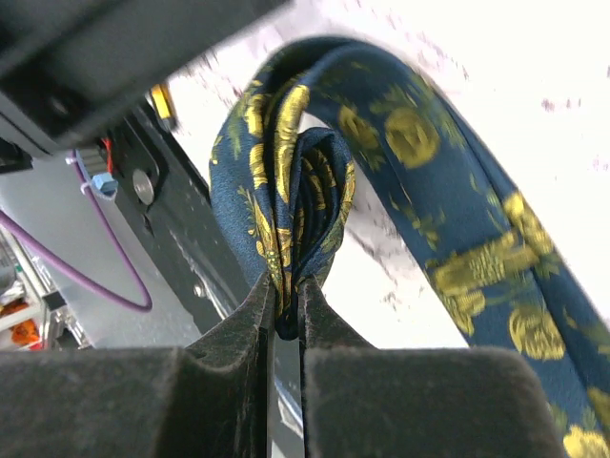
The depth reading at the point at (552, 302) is 5.7 in.
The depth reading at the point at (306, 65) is 5.9 in.
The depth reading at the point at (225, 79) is 8.8 in.
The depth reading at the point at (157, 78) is 4.2 in.
